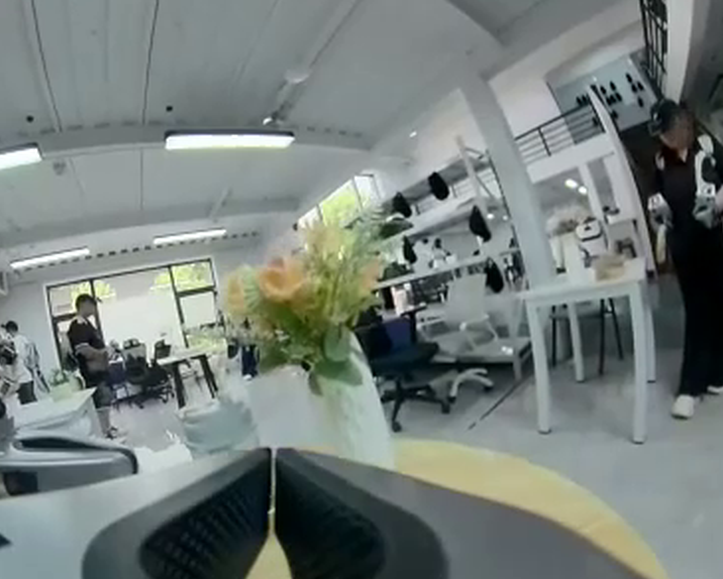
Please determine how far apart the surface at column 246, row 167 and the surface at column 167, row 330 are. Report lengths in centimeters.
273.0 centimeters
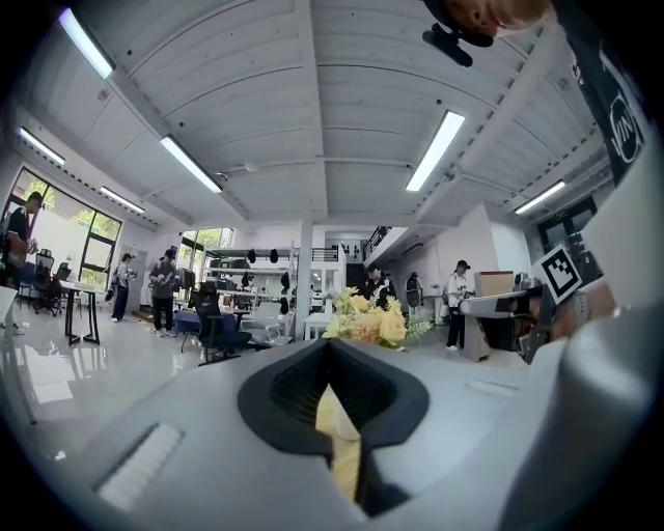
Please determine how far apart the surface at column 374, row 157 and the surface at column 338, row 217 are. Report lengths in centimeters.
165.8 centimeters
